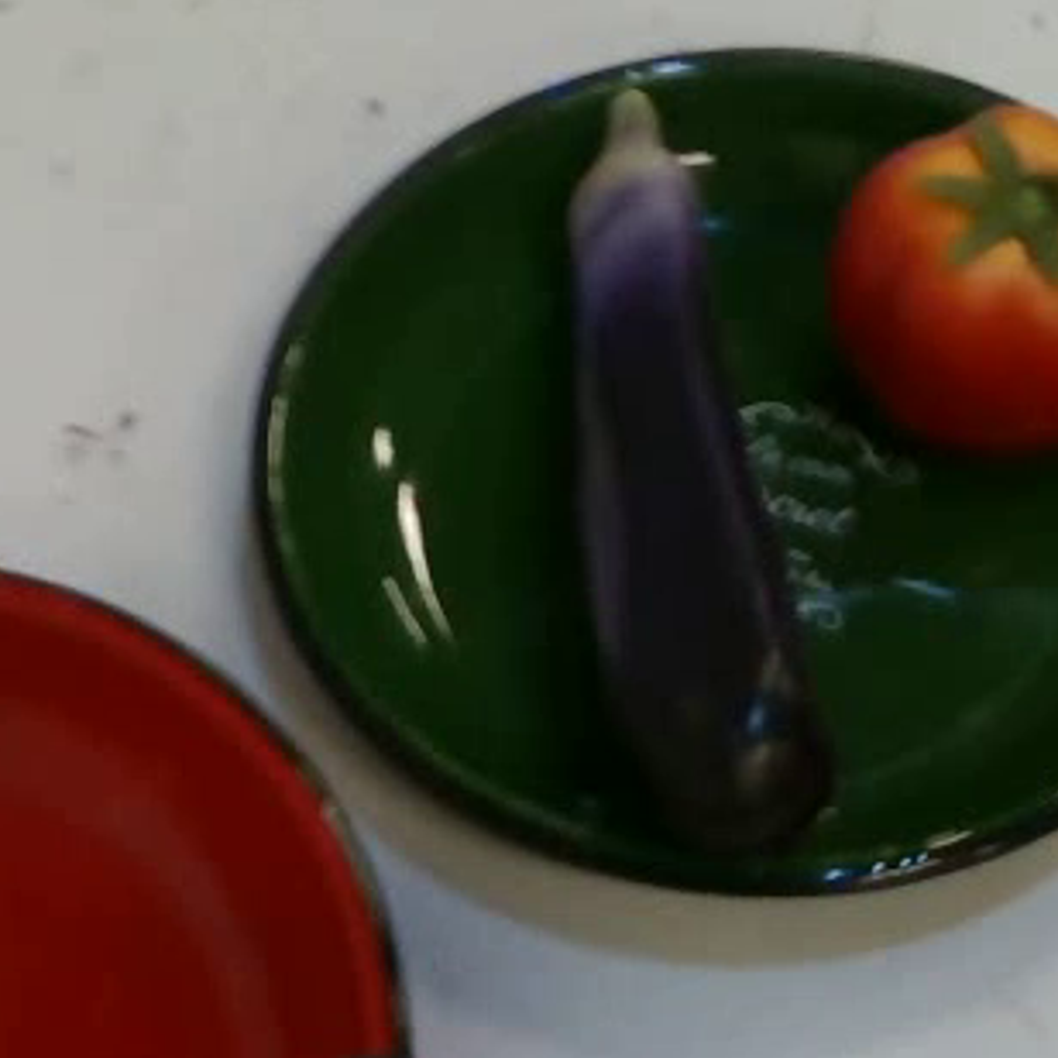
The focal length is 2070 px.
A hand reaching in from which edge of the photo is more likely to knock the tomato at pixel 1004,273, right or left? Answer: right
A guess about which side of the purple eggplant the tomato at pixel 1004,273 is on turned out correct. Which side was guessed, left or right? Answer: right
